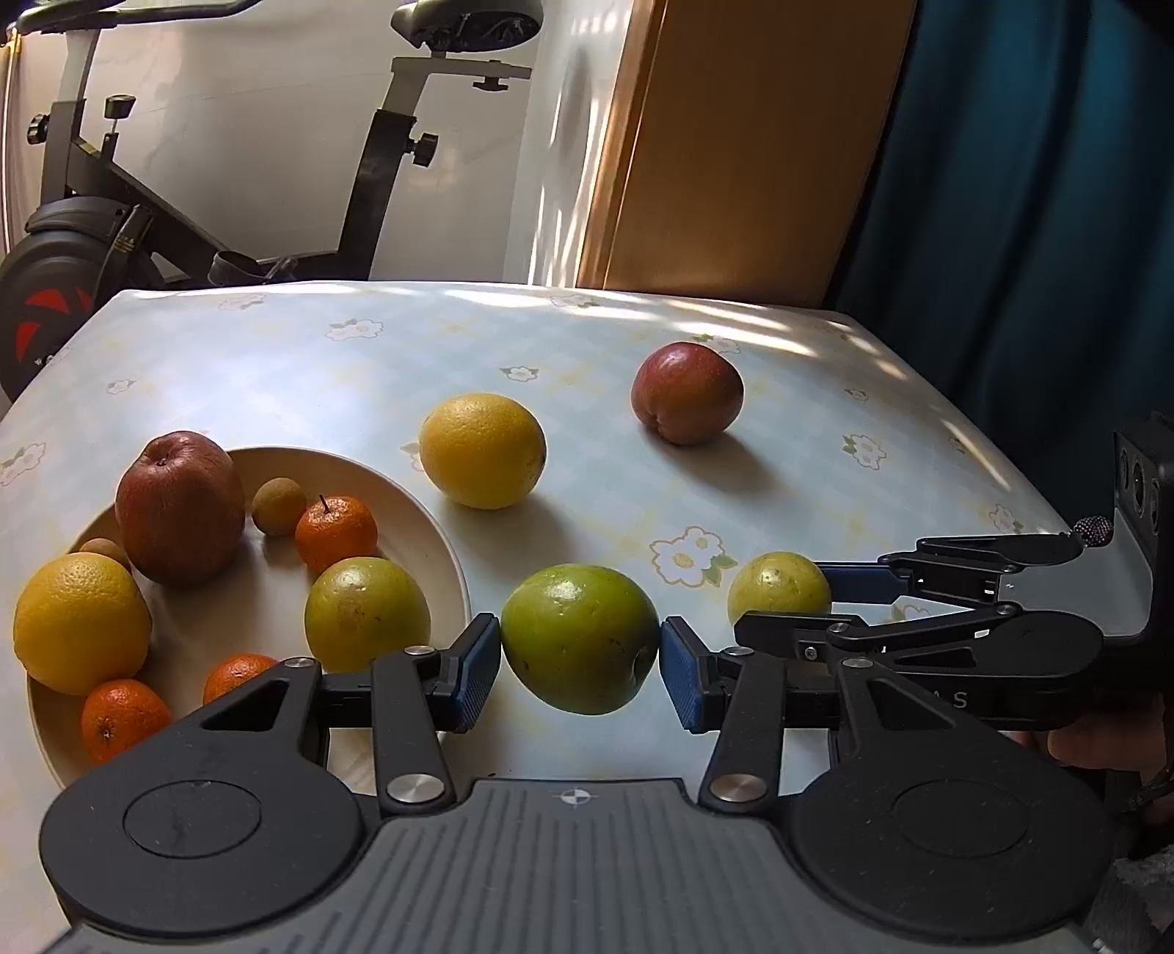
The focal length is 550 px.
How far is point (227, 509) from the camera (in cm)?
19.6
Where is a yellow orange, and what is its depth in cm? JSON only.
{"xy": [483, 450], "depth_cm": 23.9}
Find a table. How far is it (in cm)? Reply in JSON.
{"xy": [808, 412], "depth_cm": 40.8}
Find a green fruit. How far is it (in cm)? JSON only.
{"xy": [580, 639], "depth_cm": 13.9}
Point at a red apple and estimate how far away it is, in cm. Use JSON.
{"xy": [688, 393], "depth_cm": 30.9}
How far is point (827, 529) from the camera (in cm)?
30.8
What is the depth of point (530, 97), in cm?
84.9
